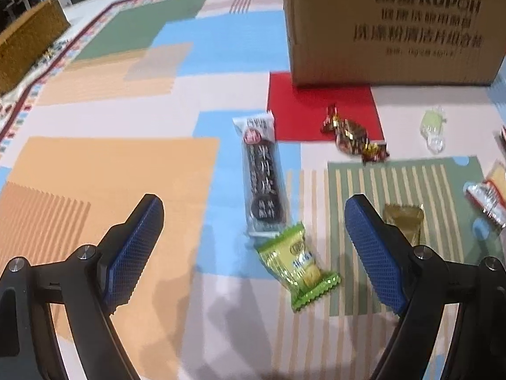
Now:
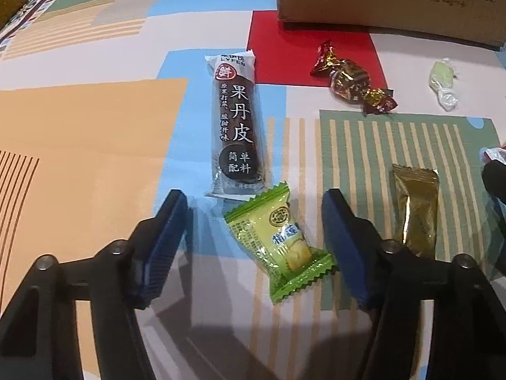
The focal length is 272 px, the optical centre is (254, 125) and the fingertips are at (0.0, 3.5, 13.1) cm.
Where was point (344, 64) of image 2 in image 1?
[346, 124]
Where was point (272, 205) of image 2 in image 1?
[292, 239]
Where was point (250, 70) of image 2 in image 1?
[271, 131]
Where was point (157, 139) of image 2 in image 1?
[197, 189]
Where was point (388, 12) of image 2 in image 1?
[385, 69]
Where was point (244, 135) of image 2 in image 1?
[269, 187]
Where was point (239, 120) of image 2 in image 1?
[265, 176]
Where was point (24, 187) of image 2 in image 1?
[77, 227]
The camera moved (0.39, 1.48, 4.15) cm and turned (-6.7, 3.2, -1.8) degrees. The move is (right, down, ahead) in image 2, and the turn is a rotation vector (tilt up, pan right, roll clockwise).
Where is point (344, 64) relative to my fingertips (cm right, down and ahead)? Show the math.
Match in image 1: (346, 124)
Lens distortion: too large to triangulate
Estimated depth ~ 15.2 cm
Right of the camera ~ 5.3 cm
Down from the camera ~ -3.6 cm
From the fingertips = (right, down, depth) - fingertips = (5.3, -3.6, 15.2) - (0.0, 3.5, 13.1) = (5.3, -7.1, 2.1) cm
Between the fingers? no
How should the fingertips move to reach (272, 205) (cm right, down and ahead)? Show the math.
Match in image 1: (292, 239)
Lens distortion: small
With the camera's turn undone = (292, 239) rotated by (6.7, -3.2, 1.8) degrees = (272, 204)
Parallax in y = 204 - 205 = -1 px, too small to triangulate
Estimated depth ~ 11.2 cm
Right of the camera = (x - centre x) * depth / focal length = (272 - 254) * 11.2 / 272 = 0.7 cm
Down from the camera = (y - centre y) * depth / focal length = (205 - 125) * 11.2 / 272 = 3.3 cm
From the fingertips = (right, down, depth) - fingertips = (0.7, 3.3, 11.2) - (0.0, 3.5, 13.1) = (0.7, -0.2, -1.9) cm
Between the fingers? yes
